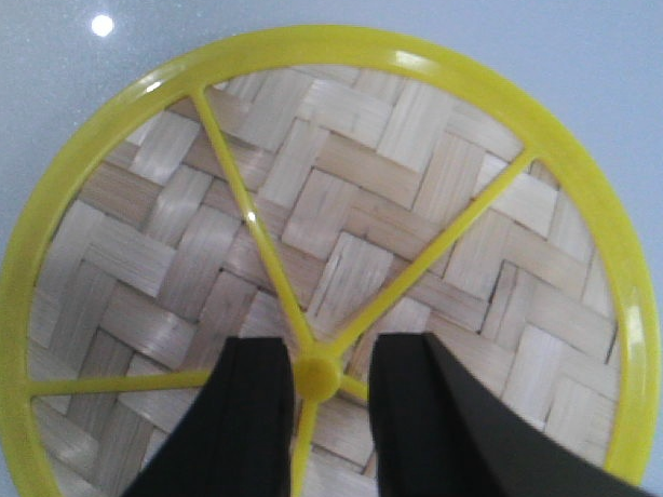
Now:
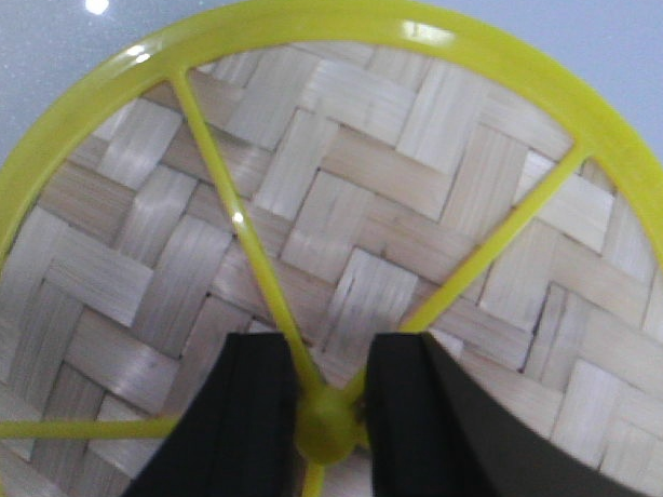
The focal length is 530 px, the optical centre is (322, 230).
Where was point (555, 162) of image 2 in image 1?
[508, 163]
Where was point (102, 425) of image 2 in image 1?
[130, 380]
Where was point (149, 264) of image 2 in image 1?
[172, 245]
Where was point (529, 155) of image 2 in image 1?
[486, 156]
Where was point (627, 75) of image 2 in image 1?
[573, 93]
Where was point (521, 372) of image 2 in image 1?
[478, 333]
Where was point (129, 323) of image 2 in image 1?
[154, 294]
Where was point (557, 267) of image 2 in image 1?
[510, 248]
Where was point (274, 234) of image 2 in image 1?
[276, 220]
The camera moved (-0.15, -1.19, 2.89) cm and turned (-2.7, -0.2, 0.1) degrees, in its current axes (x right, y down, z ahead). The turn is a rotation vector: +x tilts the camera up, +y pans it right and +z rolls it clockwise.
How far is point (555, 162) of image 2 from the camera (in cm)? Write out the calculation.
Same point in image 1: (508, 163)
Lens distortion: small
Without the rotation = (508, 163) rotated by (2.7, 0.2, -0.1) degrees = (511, 137)
Disparity in x = 511 - 555 = -44 px
Pixels from centre = 511 - 322 = 189 px
Depth = (focal length × move right - pixels from centre × move ahead) / disparity = (530 × (-0.15) - 189 × 2.89) / (-44) = (-79.5 - 546.21) / (-44) = -625.71 / (-44) = 14.2 cm
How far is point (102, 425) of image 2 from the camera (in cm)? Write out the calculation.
Same point in image 1: (130, 380)
Lens distortion: small
Without the rotation = (130, 380) rotated by (2.7, 0.2, -0.1) degrees = (135, 354)
Disparity in y = 354 - 425 = -71 px
Pixels from centre = 354 - 230 = 124 px
Depth = (focal length × move down - pixels from centre × move ahead) / disparity = (530 × (-1.19) - 124 × 2.89) / (-71) = (-630.7 - 358.36) / (-71) = -989.06 / (-71) = 13.9 cm
